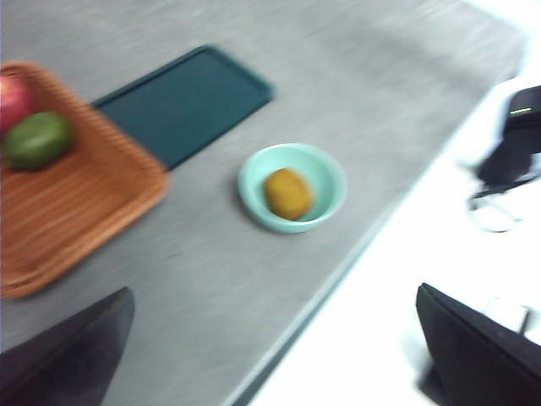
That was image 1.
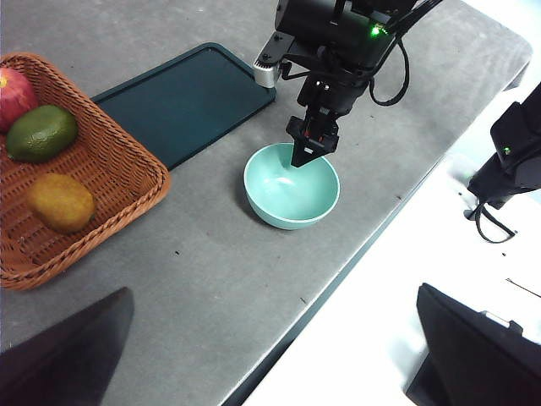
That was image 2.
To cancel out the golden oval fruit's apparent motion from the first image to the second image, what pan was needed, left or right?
left

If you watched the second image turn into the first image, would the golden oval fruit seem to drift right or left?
right

